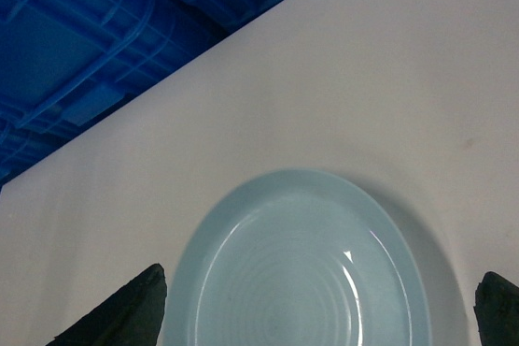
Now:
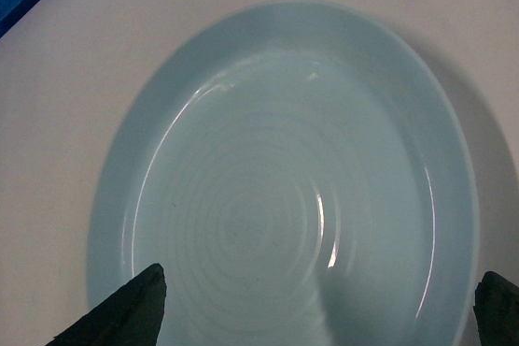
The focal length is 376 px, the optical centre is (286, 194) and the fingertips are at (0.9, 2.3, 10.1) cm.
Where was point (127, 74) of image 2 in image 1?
[192, 184]
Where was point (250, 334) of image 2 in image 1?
out of view
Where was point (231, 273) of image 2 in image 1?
out of view
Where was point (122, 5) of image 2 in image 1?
[189, 127]
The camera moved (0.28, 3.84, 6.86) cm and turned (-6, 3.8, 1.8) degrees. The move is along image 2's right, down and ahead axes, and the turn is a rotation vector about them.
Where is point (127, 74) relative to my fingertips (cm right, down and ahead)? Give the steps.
Same point in image 1: (192, 184)
Lens distortion: small
With the camera's turn undone = (192, 184) rotated by (6, -3.8, -1.8) degrees = (163, 147)
Disparity in y = 147 - 74 = 73 px
Pixels from centre = 147 - 194 = -47 px
Depth = (focal length * move down - pixels from centre * move ahead) / disparity = (376 * 3.84 - (-47) * 6.86) / 73 = (1443.84 - (-322.42)) / 73 = 1766.26 / 73 = 24.2 cm
Right of the camera ≈ -10.3 cm
Down from the camera ≈ -7.8 cm
From the fingertips = (right, down, depth) - fingertips = (-10.3, -7.8, 24.2) - (0.9, 2.3, 10.1) = (-11.2, -10.1, 14.1) cm
Would closing now pinch that exact spot? no
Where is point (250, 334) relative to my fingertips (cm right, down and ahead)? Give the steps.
Same point in image 1: out of view, so can't triangulate
Estimated depth ≈ 14.6 cm
Right of the camera = (x - centre x) * depth / focal length = (250 - 286) * 14.6 / 376 = -1.4 cm
Down from the camera = (y - centre y) * depth / focal length = (334 - 194) * 14.6 / 376 = 5.4 cm
From the fingertips = (right, down, depth) - fingertips = (-1.4, 5.4, 14.6) - (0.9, 2.3, 10.1) = (-2.3, 3.1, 4.5) cm
Would closing now pinch that exact spot? no
